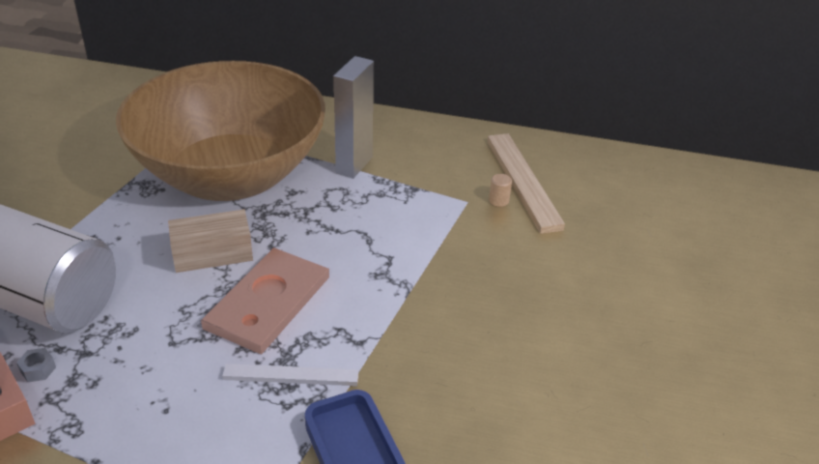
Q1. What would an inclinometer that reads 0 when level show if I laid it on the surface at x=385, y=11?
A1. 90 degrees.

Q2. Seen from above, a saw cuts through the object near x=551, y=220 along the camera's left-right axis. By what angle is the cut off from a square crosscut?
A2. 16 degrees.

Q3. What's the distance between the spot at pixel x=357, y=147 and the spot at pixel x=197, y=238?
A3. 16.7 centimeters.

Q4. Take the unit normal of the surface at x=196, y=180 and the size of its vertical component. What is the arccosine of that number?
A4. 66 degrees.

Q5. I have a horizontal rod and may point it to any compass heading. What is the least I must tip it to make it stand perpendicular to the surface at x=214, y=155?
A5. 90 degrees.

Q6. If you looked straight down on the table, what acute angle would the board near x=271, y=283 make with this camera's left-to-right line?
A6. 63 degrees.

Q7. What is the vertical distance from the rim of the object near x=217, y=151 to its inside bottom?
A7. 5.5 centimeters.

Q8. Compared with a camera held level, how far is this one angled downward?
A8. 39 degrees.

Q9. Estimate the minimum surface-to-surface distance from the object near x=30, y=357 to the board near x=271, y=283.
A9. 9.6 centimeters.

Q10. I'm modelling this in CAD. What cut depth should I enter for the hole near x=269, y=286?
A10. 0.4 centimeters.

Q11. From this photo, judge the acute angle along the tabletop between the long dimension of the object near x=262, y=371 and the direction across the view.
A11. 2 degrees.

